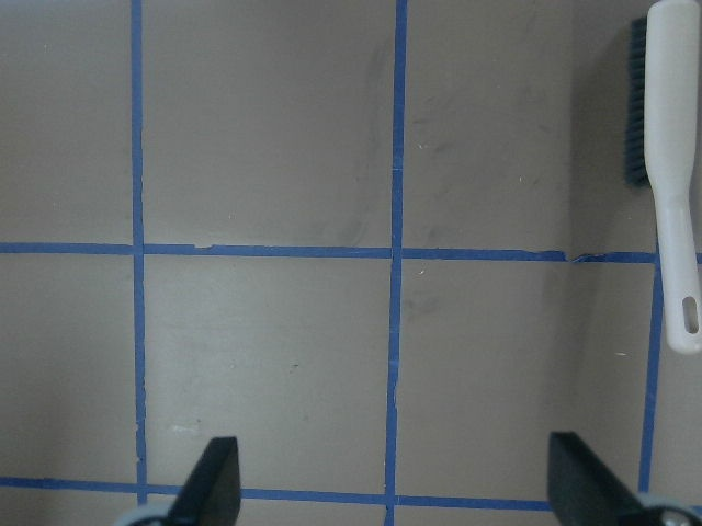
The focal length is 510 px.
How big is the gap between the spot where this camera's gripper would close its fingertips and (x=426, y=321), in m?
0.32

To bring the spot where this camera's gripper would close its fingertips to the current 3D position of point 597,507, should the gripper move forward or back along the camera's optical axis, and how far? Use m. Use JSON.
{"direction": "back", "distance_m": 0.043}

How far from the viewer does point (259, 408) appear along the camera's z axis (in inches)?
19.31

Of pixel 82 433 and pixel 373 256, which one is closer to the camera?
pixel 373 256

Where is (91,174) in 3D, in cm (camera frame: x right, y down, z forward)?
(-25.1, -8.0, 47.8)

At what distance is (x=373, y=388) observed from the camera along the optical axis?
483 millimetres

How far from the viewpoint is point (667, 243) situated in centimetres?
39.6

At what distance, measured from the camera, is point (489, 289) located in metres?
0.47

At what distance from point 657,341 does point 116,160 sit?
1.739 feet

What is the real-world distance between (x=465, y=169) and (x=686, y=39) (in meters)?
0.19

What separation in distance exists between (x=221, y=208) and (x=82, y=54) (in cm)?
19.2

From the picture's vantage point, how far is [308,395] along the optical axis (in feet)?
1.60

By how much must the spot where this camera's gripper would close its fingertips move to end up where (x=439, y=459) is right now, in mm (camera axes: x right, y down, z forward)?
(67, 132, 326)

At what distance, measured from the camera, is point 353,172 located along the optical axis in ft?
1.53

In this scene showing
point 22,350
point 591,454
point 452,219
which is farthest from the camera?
point 22,350

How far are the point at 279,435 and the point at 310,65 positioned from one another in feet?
1.15

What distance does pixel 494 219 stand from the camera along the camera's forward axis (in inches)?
18.26

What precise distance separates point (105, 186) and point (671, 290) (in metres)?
0.50

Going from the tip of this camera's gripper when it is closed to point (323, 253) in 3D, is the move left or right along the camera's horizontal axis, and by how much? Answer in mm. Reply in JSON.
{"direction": "left", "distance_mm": 43}

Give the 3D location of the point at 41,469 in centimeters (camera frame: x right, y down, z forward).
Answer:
(-32.0, 21.3, 50.9)

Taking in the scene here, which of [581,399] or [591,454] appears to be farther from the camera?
[581,399]

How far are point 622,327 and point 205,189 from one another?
407 mm

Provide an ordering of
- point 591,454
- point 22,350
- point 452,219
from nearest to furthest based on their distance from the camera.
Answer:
point 591,454
point 452,219
point 22,350

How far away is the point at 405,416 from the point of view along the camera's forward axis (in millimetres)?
484

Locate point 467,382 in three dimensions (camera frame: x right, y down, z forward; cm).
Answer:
(10.4, 11.6, 47.8)

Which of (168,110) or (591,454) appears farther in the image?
(168,110)

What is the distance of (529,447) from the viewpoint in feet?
1.57
